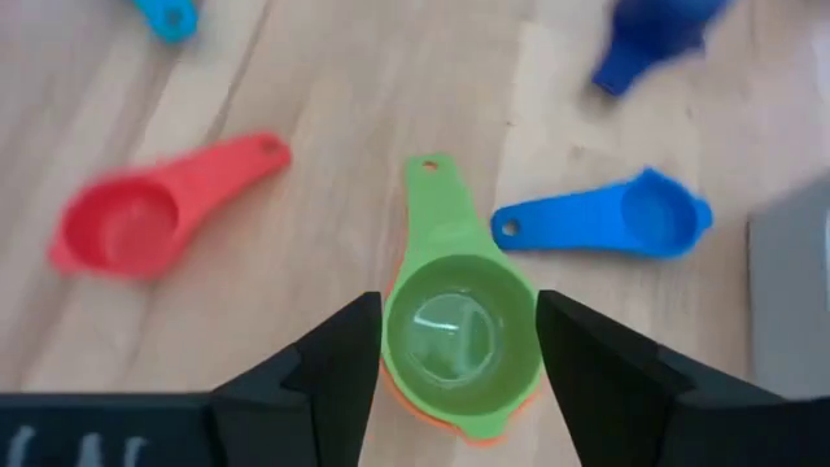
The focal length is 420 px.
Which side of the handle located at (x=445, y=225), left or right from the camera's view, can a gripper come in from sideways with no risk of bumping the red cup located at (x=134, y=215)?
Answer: right
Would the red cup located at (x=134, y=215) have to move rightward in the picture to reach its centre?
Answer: yes
